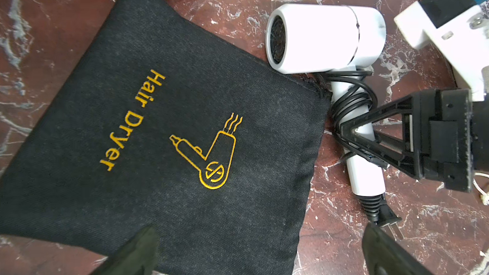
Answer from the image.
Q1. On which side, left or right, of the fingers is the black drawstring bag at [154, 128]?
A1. Left

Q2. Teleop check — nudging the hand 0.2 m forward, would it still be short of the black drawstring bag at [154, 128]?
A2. No

